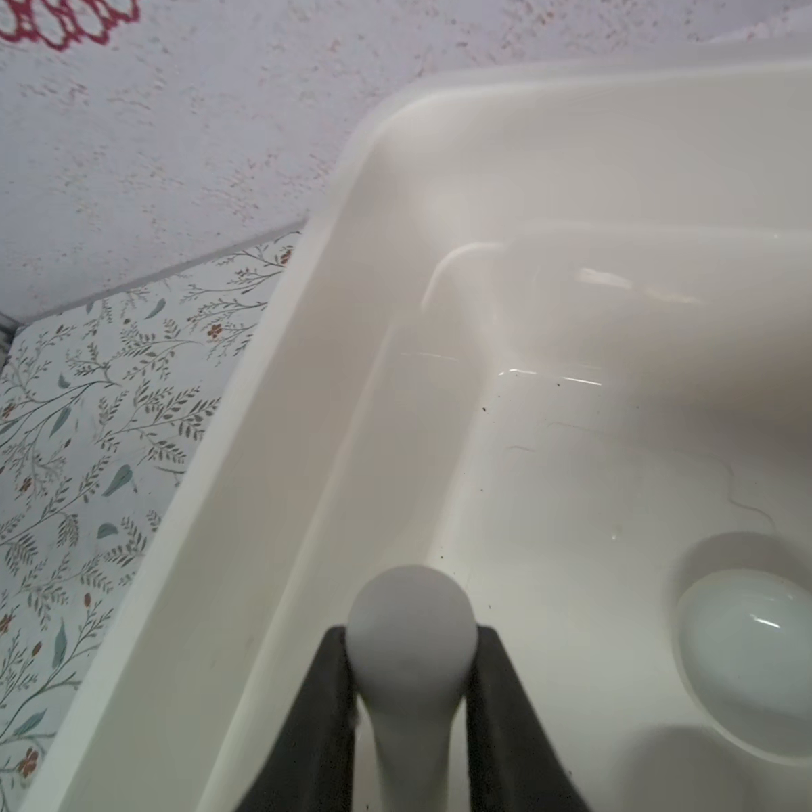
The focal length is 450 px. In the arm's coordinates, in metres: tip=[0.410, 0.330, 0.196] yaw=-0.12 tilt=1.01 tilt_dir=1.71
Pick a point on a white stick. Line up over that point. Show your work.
White stick: at (412, 620)
Spot straight below the gripper: (407, 654)
Offset right in the picture ≈ 0.007 m
Offset up in the picture ≈ 0.005 m
Picture right, in the arm's axes = (cos(yaw), sin(yaw)) = (cos(-0.12), sin(-0.12)) = (0.993, -0.120)
Picture up, in the arm's axes = (-sin(yaw), cos(yaw)) = (0.120, 0.993)
Move = offset right × picture right + offset up × picture up = 0.007 × (0.993, -0.120) + 0.005 × (0.120, 0.993) = (0.008, 0.004) m
Goal = tip + move = (0.410, 0.330) + (0.008, 0.004) = (0.418, 0.334) m
Distance to move = √(0.008² + 0.004²) = 0.009 m
Lined up already (within 0.02 m)? 0.009 < 0.02, so yes
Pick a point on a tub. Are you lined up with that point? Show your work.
Tub: at (556, 381)
Spot straight below the gripper: (407, 654)
Offset right in the picture ≈ 0.033 m
Offset up in the picture ≈ 0.143 m
Picture right, in the arm's axes = (cos(yaw), sin(yaw)) = (cos(-0.12), sin(-0.12)) = (0.993, -0.120)
Picture up, in the arm's axes = (-sin(yaw), cos(yaw)) = (0.120, 0.993)
Move = offset right × picture right + offset up × picture up = 0.033 × (0.993, -0.120) + 0.143 × (0.120, 0.993) = (0.050, 0.138) m
Goal = tip + move = (0.410, 0.330) + (0.050, 0.138) = (0.460, 0.468) m
Distance to move = √(0.050² + 0.138²) = 0.147 m
Lined up (within 0.02 m)? 0.147 ≥ 0.02, so no
